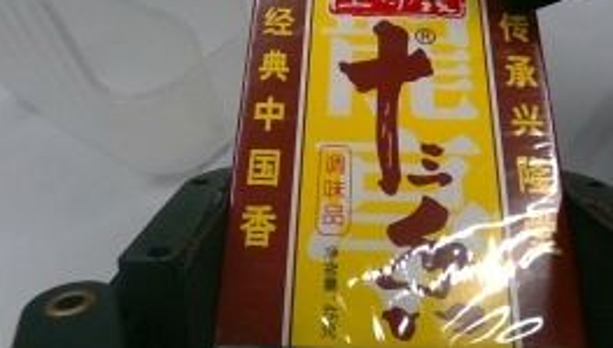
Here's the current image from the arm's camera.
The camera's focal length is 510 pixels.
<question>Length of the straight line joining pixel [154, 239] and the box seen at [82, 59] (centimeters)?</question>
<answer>roughly 11.2 cm</answer>
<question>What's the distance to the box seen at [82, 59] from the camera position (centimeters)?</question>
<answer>roughly 16.3 cm</answer>
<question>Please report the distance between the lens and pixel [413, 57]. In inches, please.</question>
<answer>roughly 3.5 in</answer>
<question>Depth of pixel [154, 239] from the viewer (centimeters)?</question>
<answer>roughly 7.2 cm</answer>
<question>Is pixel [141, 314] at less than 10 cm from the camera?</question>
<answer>yep</answer>
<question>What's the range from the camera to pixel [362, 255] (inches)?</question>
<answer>roughly 3.0 in</answer>
